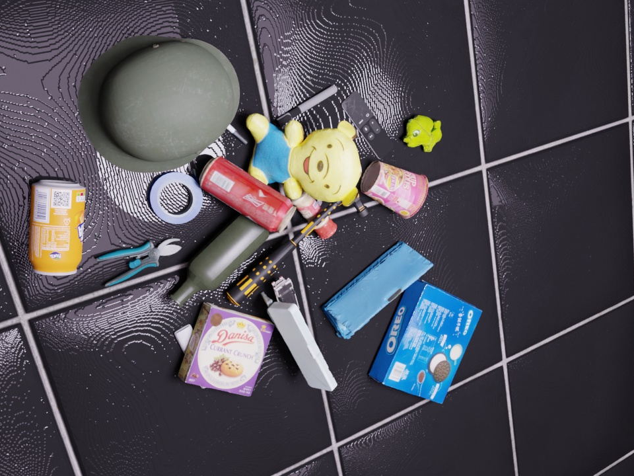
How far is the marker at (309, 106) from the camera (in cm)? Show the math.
Edges: (277, 124), (337, 87)
Real size across the view ≈ 13.3 cm
Size in the image = sqrt((337 - 277)^2 + (124 - 87)^2) = 70 px
Focal length ≈ 610 px
Depth = focal length * real size / size in the image = 610 * 13.3 / 70 = 115.9 cm
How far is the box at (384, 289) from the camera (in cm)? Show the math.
Edges: (332, 325), (418, 252)
Real size across the view ≈ 23.2 cm
Size in the image = sqrt((418 - 332)^2 + (325 - 252)^2) = 113 px
Depth = focal length * real size / size in the image = 610 * 23.2 / 113 = 125.2 cm
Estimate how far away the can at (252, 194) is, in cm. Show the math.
Edges: (204, 167), (290, 221)
Real size across the view ≈ 17.8 cm
Size in the image = sqrt((290 - 204)^2 + (221 - 167)^2) = 102 px
Depth = focal length * real size / size in the image = 610 * 17.8 / 102 = 106.5 cm
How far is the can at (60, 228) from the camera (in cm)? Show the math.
Edges: (59, 180), (55, 276)
Real size across the view ≈ 15.1 cm
Size in the image = sqrt((59 - 55)^2 + (276 - 180)^2) = 96 px
Depth = focal length * real size / size in the image = 610 * 15.1 / 96 = 95.9 cm
